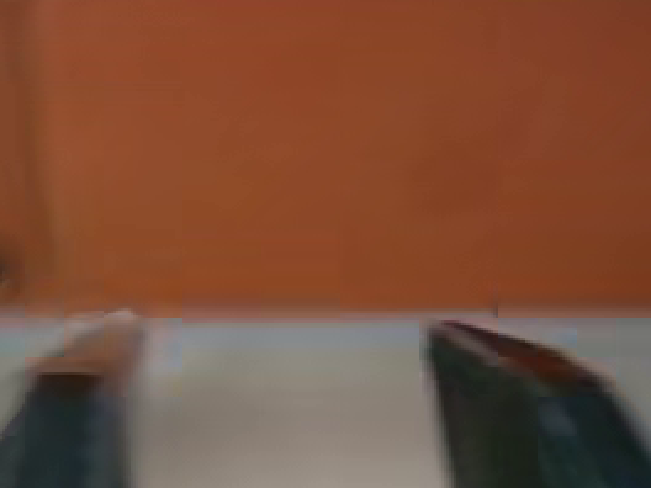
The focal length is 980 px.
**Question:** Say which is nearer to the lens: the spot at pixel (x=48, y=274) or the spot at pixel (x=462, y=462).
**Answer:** spot at pixel (x=462, y=462)

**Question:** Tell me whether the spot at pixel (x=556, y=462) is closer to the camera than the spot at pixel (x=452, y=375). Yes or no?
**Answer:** Yes.

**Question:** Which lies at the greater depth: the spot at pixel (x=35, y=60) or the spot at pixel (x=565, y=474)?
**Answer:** spot at pixel (x=35, y=60)

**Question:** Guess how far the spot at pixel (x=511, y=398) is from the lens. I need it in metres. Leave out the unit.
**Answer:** 0.079

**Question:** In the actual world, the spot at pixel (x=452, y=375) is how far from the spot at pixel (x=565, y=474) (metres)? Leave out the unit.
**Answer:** 0.024

